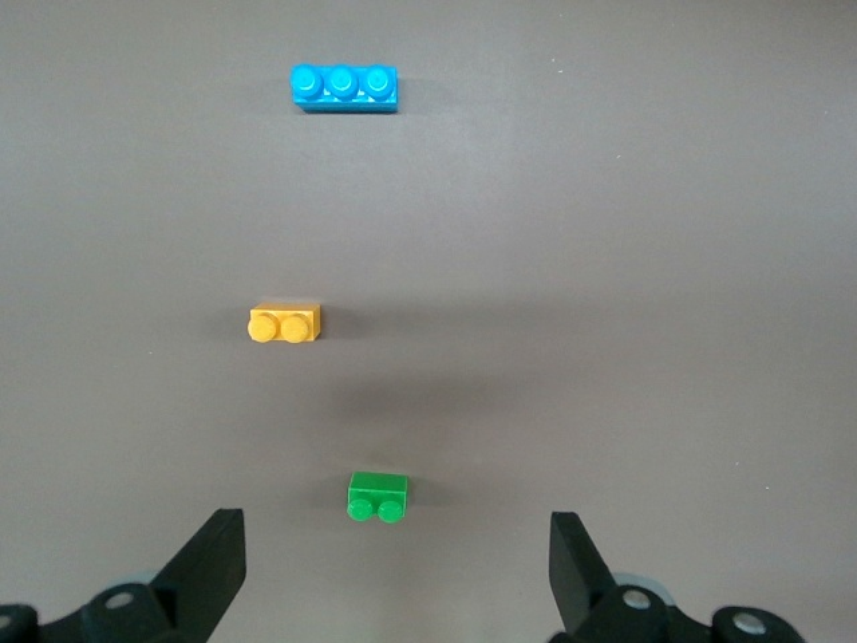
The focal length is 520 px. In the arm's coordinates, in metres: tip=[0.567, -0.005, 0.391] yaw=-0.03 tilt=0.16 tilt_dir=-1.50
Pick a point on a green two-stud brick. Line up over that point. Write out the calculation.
Green two-stud brick: at (379, 494)
Going straight down, the gripper lands at: (416, 292)
Offset right in the picture ~ -0.046 m
Offset up in the picture ~ -0.213 m
Picture right, in the arm's axes = (cos(yaw), sin(yaw)) = (cos(-0.03), sin(-0.03)) = (1.000, -0.030)
Picture up, in the arm's axes = (-sin(yaw), cos(yaw)) = (0.030, 1.000)
Move = offset right * picture right + offset up * picture up = -0.046 * (1.000, -0.030) + (-0.213) * (0.030, 1.000) = (-0.052, -0.212) m
Goal = tip + move = (0.567, -0.005) + (-0.052, -0.212) = (0.515, -0.217) m
Distance to move = sqrt((-0.052)**2 + (-0.212)**2) = 0.218 m
Already lined up (within 0.02 m)? 0.218 >= 0.02, so no
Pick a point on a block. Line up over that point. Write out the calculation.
Block: at (340, 87)
Going straight down, the gripper lands at: (416, 292)
Offset right in the picture ~ -0.062 m
Offset up in the picture ~ 0.195 m
Picture right, in the arm's axes = (cos(yaw), sin(yaw)) = (cos(-0.03), sin(-0.03)) = (1.000, -0.030)
Picture up, in the arm's axes = (-sin(yaw), cos(yaw)) = (0.030, 1.000)
Move = offset right * picture right + offset up * picture up = -0.062 * (1.000, -0.030) + 0.195 * (0.030, 1.000) = (-0.056, 0.197) m
Goal = tip + move = (0.567, -0.005) + (-0.056, 0.197) = (0.511, 0.192) m
Distance to move = sqrt((-0.056)**2 + 0.197**2) = 0.205 m
Already lined up (within 0.02 m)? 0.205 >= 0.02, so no
